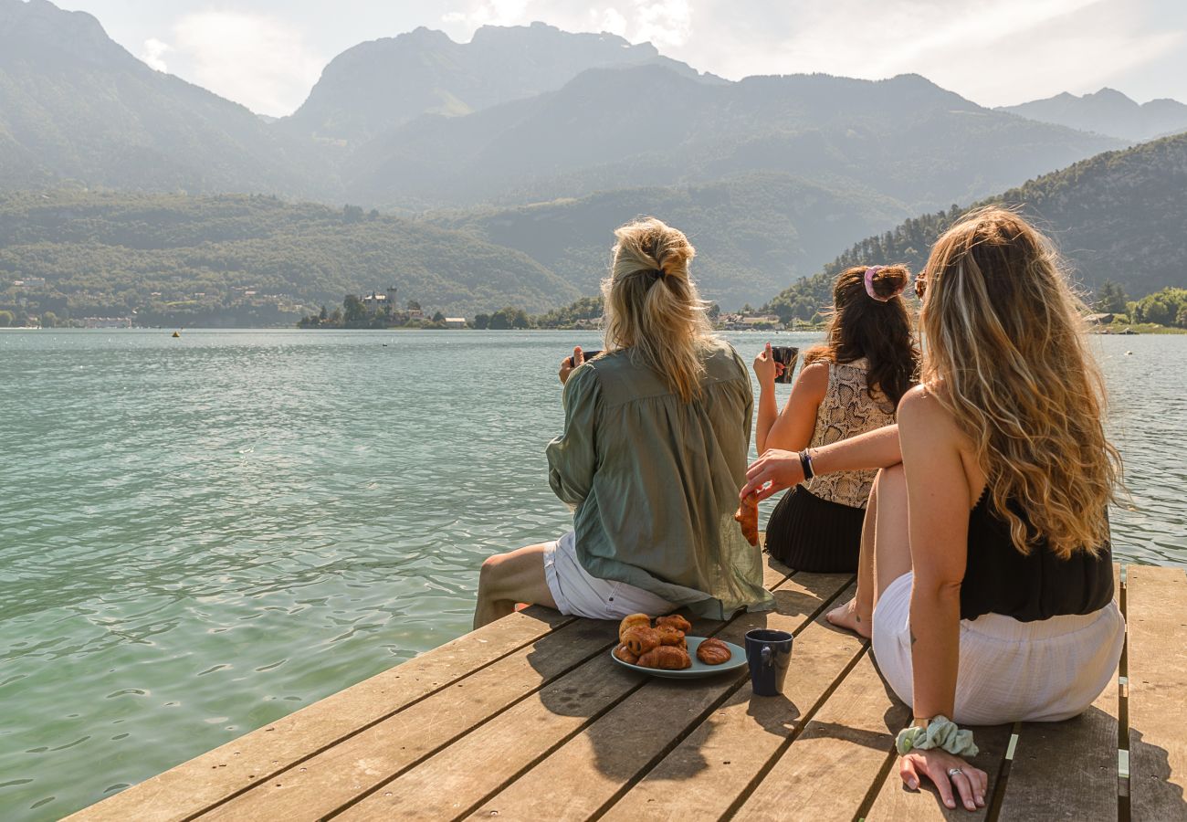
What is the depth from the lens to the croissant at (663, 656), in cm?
334.4
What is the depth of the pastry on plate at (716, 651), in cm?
343.0
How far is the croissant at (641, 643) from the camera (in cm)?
343.9
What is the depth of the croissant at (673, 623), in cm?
363.7
